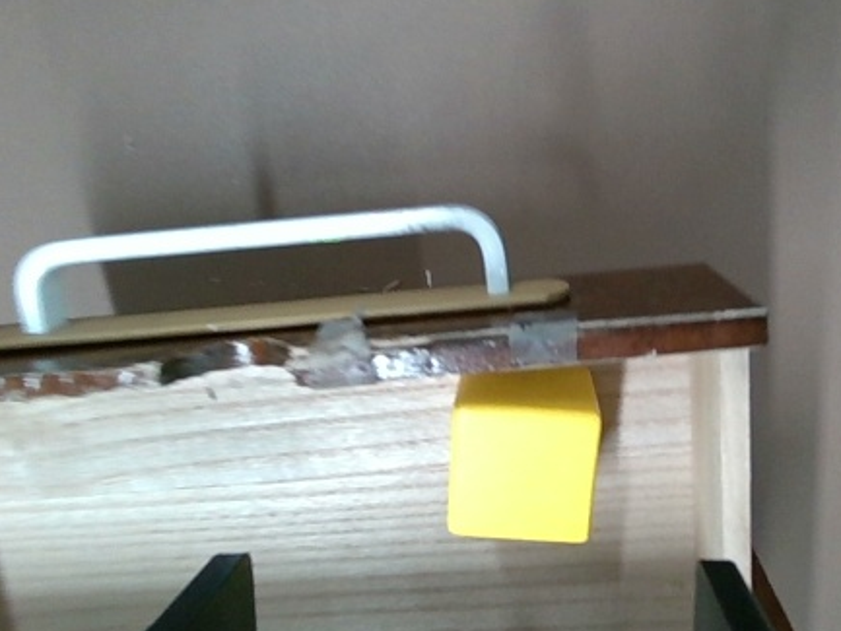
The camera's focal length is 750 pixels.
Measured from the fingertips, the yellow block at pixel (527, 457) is 9.4 centimetres away.
